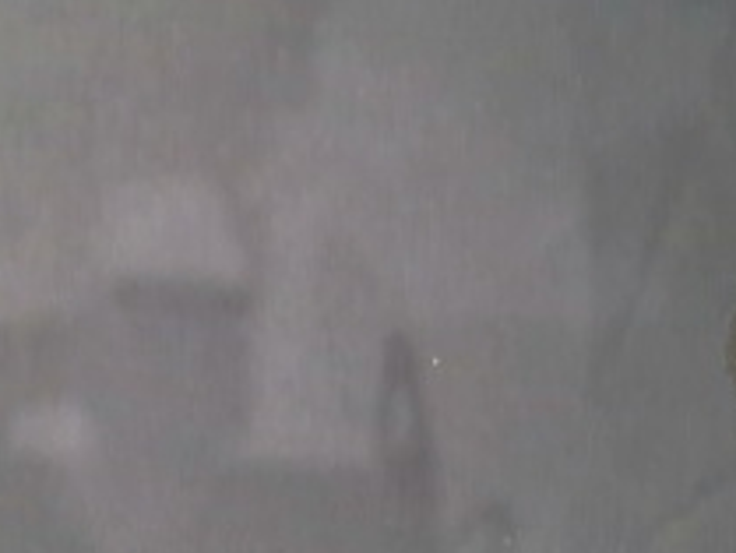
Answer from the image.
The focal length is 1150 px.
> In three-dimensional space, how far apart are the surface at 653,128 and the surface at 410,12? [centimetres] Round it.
7
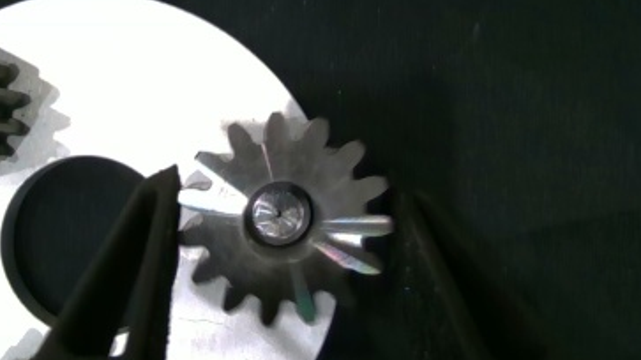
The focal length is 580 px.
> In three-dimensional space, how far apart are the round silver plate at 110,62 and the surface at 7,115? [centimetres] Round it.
3
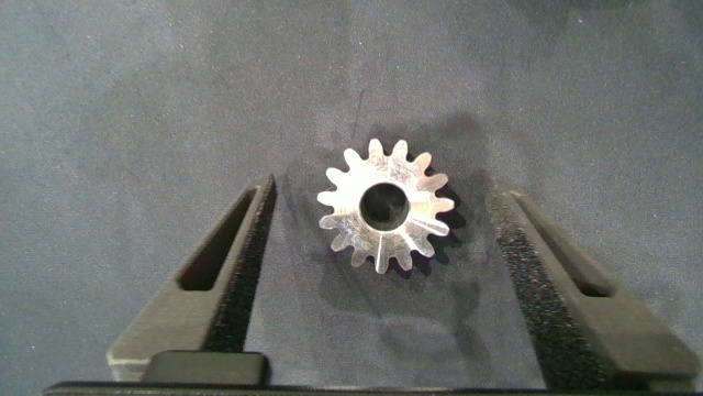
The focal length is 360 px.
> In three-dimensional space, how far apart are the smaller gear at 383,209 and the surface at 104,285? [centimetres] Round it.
12
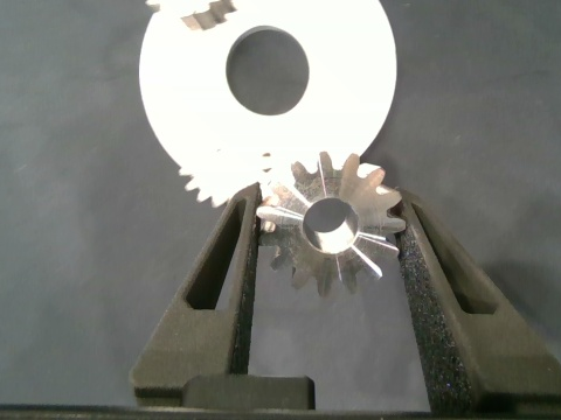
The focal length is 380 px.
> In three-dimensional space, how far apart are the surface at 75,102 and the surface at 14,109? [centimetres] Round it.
4
